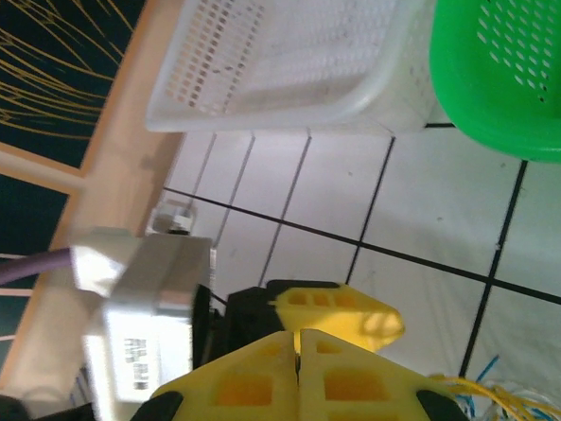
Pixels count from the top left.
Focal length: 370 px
Query: Camera-to-point at x=244, y=204 range, in centimeters?
Result: 42.4 cm
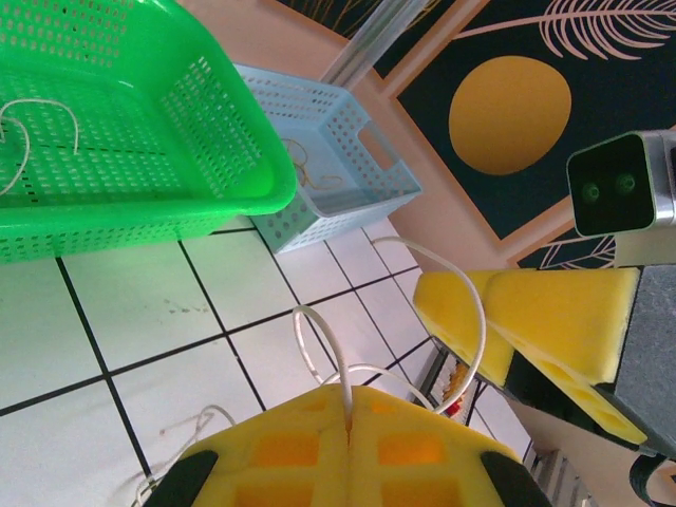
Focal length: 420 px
Query: Camera-to-point at x=258, y=144 range, in centimeters?
Result: 39.0 cm
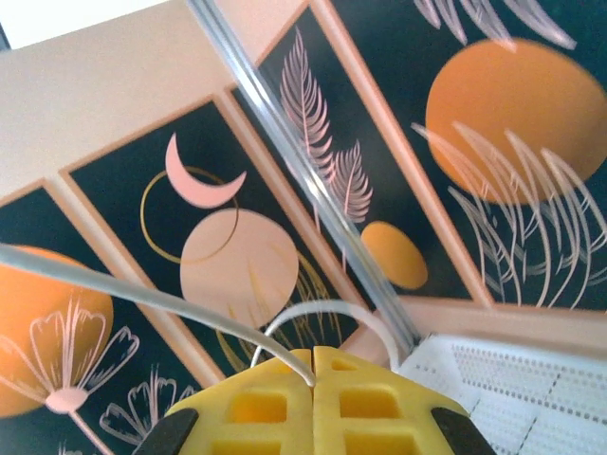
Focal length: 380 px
Query: Camera-to-point at x=54, y=417 range, in centimeters?
Result: 59.7 cm
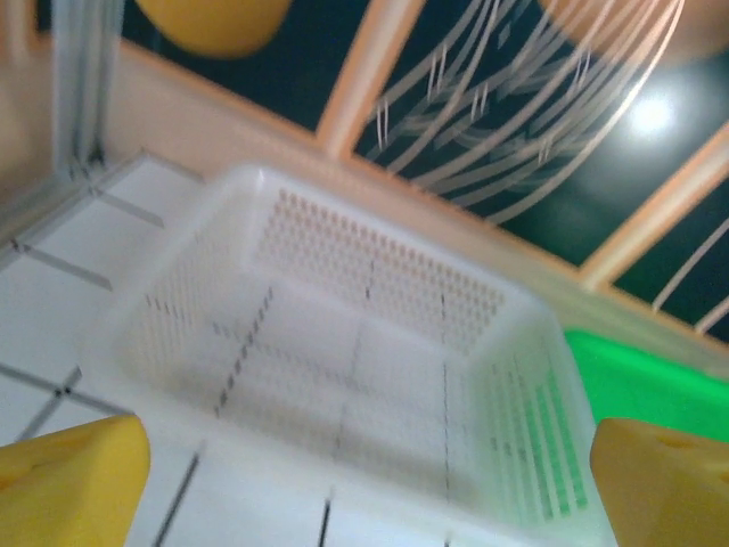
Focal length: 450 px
Query: Camera-to-point at x=265, y=171 range, in centimeters?
Result: 41.2 cm
